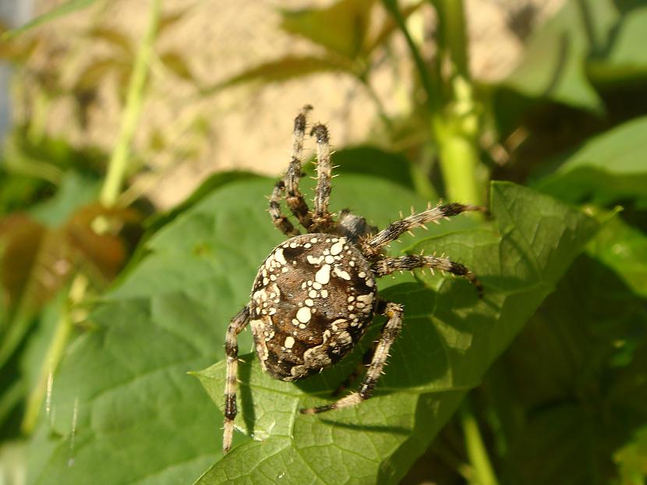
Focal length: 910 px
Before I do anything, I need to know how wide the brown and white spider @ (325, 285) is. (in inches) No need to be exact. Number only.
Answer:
1
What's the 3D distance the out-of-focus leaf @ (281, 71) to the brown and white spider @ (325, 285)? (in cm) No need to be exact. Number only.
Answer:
5
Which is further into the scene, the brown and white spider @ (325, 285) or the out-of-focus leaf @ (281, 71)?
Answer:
out-of-focus leaf
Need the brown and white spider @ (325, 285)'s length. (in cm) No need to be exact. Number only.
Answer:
4
